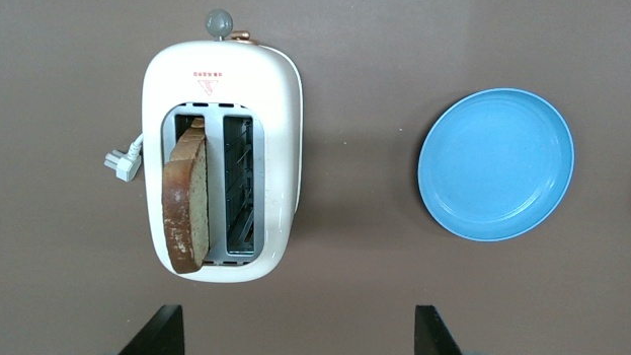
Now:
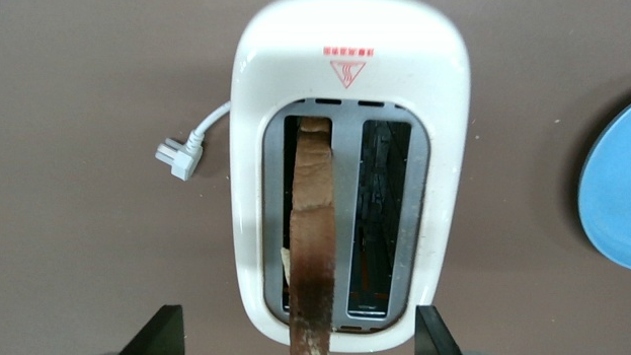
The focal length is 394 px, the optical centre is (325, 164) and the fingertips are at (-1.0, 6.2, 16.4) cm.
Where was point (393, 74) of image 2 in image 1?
[236, 86]
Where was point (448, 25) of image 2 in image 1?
[268, 58]
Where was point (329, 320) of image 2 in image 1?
[190, 226]
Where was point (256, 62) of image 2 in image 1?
[155, 82]
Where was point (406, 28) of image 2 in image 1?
[241, 60]
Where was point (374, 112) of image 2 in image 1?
[228, 110]
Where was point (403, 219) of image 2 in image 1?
[255, 180]
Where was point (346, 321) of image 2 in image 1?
[226, 257]
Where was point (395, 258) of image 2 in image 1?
[254, 209]
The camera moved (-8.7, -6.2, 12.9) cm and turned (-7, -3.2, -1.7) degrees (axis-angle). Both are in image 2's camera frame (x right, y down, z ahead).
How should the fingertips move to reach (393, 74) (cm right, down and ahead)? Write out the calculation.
In image 1: (236, 86)
Lens distortion: small
With the camera's turn undone = (236, 86) rotated by (7, 3.2, 1.7) degrees = (259, 33)
Disparity in x = 259 - 393 = -134 px
Pixels from centre = 259 - 325 = -66 px
Depth = (focal length * move right - pixels from centre * move ahead) / disparity = (394 * (-8.7) - (-66) * 12.9) / (-134) = (-3427.8 - (-851.4)) / (-134) = -2576.4 / (-134) = 19.2 cm
Right of the camera = (x - centre x) * depth / focal length = (393 - 325) * 19.2 / 394 = 3.3 cm
Down from the camera = (y - centre y) * depth / focal length = (74 - 164) * 19.2 / 394 = -4.4 cm
From the fingertips = (right, down, depth) - fingertips = (3.3, -4.4, 19.2) - (-1.0, 6.2, 16.4) = (4.3, -10.6, 2.8) cm
If I closed now, would that point be between the fingertips? no
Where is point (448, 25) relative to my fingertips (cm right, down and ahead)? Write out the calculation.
In image 1: (268, 58)
Lens distortion: small
With the camera's turn undone = (268, 58) rotated by (7, 3.2, 1.7) degrees = (292, 4)
Disparity in x = 292 - 448 = -156 px
Pixels from centre = 292 - 325 = -33 px
Depth = (focal length * move right - pixels from centre * move ahead) / disparity = (394 * (-8.7) - (-33) * 12.9) / (-156) = (-3427.8 - (-425.7)) / (-156) = -3002.1 / (-156) = 19.2 cm
Right of the camera = (x - centre x) * depth / focal length = (448 - 325) * 19.2 / 394 = 6.0 cm
Down from the camera = (y - centre y) * depth / focal length = (25 - 164) * 19.2 / 394 = -6.8 cm
From the fingertips = (right, down, depth) - fingertips = (6.0, -6.8, 19.2) - (-1.0, 6.2, 16.4) = (7.0, -13.0, 2.8) cm
If I closed now, would that point be between the fingertips? no
